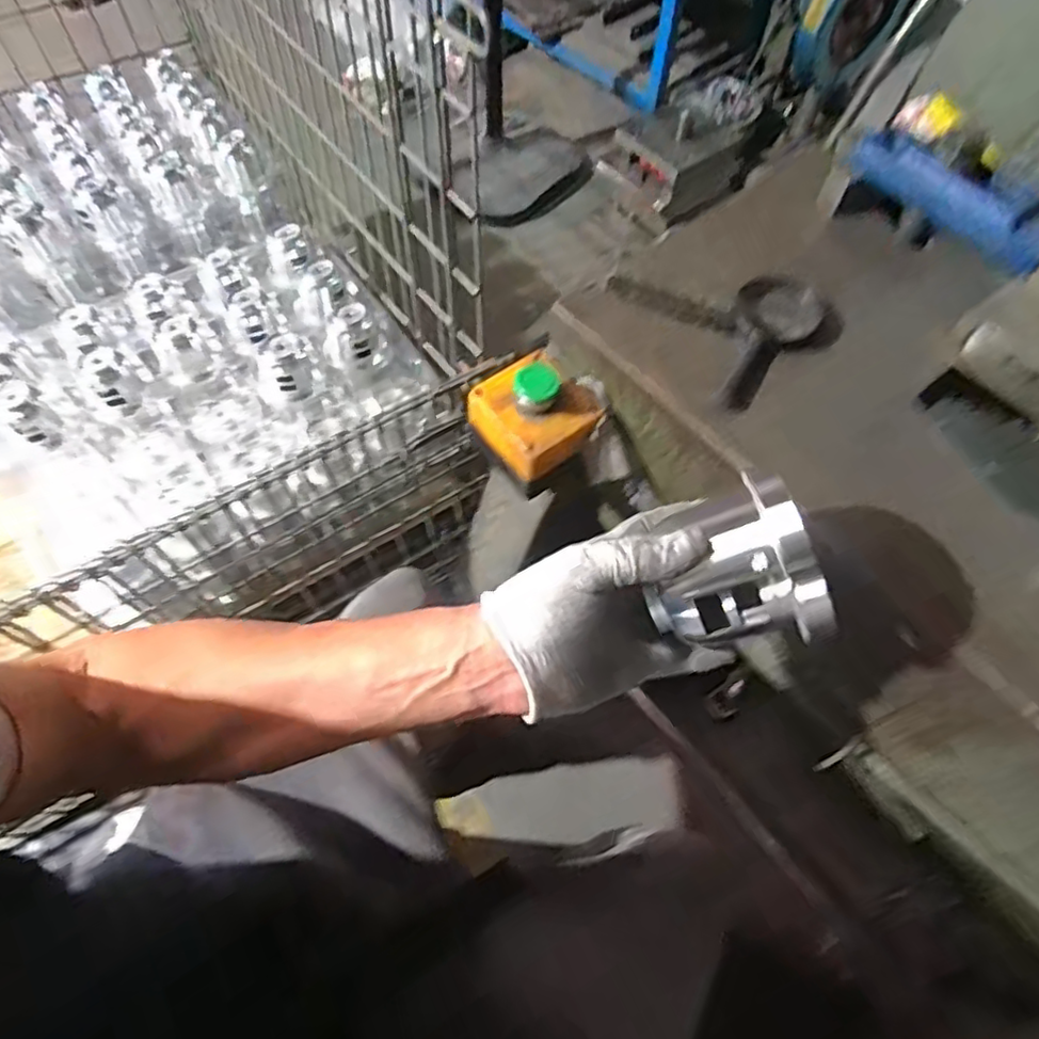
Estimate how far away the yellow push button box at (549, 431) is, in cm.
49.9
